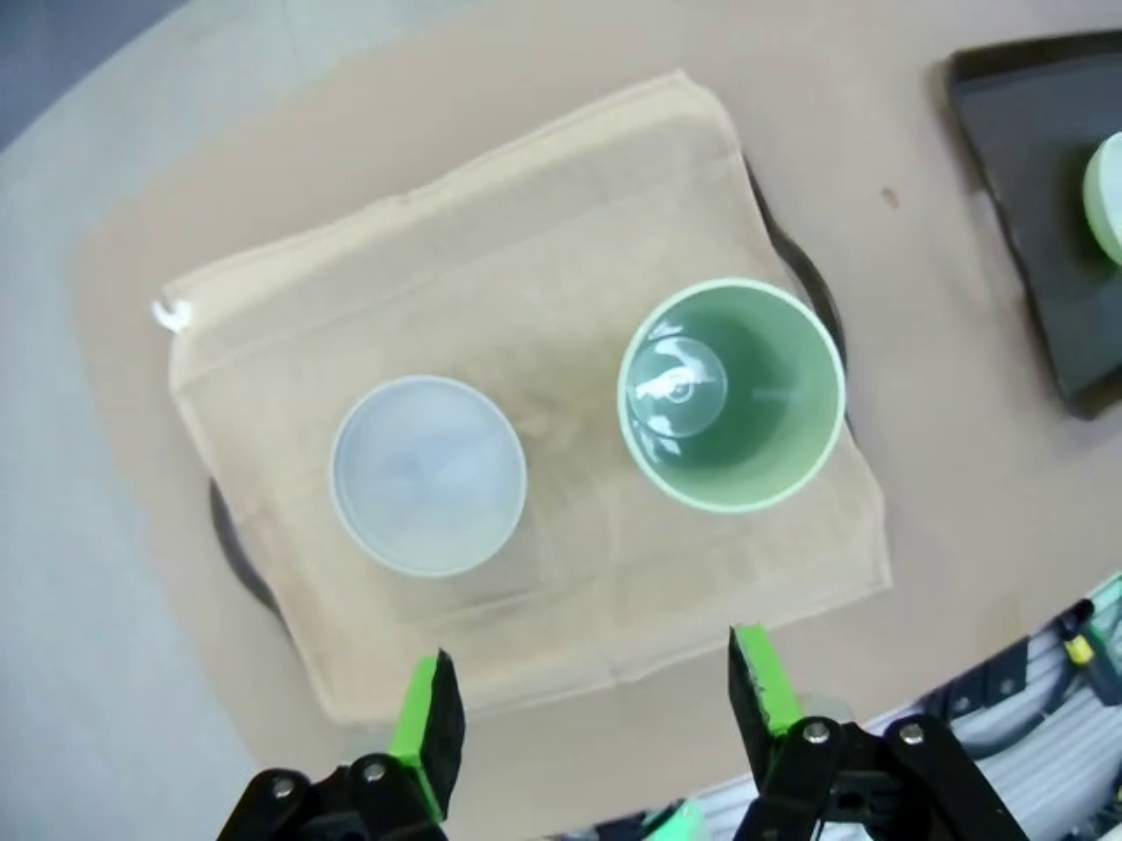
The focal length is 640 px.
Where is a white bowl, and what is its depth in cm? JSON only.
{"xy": [426, 456], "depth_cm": 38.2}
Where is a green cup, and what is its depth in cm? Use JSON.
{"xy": [698, 428], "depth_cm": 36.9}
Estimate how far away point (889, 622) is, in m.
0.43
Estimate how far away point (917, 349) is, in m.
0.41
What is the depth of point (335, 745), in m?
0.42
